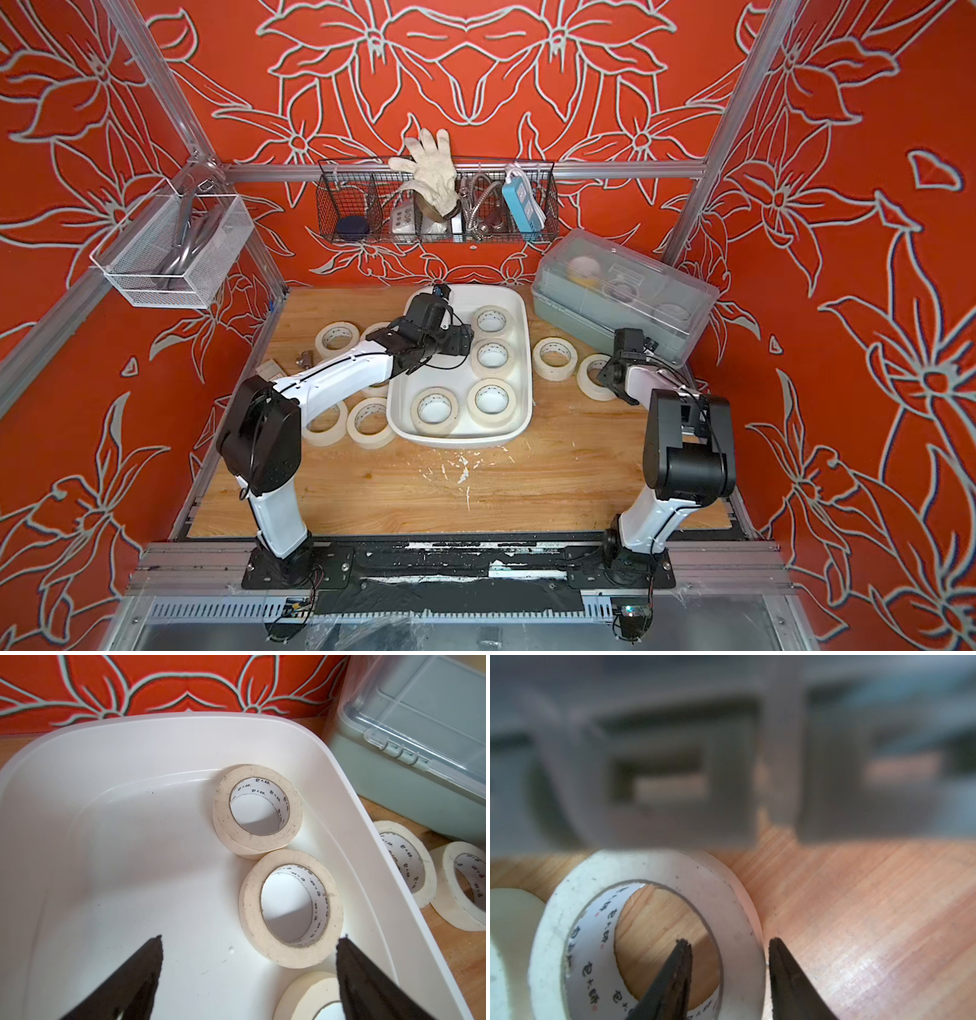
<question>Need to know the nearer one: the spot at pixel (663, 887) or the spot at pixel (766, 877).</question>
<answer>The spot at pixel (663, 887).</answer>
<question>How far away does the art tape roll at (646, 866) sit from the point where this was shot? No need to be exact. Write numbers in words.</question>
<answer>Ten centimetres.</answer>
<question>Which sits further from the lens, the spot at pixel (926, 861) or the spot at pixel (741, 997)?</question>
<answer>The spot at pixel (926, 861).</answer>
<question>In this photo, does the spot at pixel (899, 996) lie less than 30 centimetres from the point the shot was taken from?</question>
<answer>Yes.</answer>
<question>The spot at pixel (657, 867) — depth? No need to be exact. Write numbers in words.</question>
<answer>Ten centimetres.</answer>
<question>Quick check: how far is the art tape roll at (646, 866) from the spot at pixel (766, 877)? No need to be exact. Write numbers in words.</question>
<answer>Seven centimetres.</answer>
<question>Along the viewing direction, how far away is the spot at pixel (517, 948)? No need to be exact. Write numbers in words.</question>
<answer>Eleven centimetres.</answer>
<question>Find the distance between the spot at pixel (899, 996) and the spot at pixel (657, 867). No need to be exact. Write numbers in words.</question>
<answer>Fourteen centimetres.</answer>
